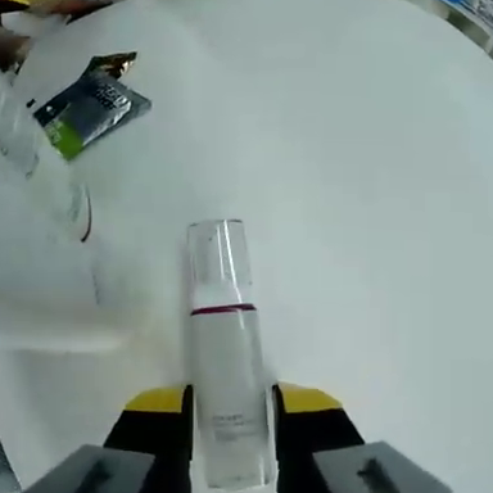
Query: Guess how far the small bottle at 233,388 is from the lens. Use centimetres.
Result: 9.7 centimetres
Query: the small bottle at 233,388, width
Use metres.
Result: 0.028 metres
